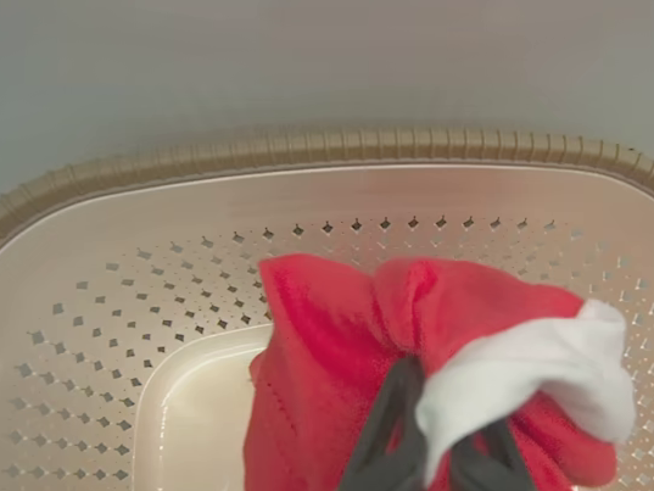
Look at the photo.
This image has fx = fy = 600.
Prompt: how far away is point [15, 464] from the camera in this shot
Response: 231 millimetres.

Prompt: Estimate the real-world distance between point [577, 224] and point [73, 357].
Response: 203 millimetres.

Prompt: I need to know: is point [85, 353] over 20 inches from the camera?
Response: Nope.

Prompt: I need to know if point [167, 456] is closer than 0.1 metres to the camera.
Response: Nope.

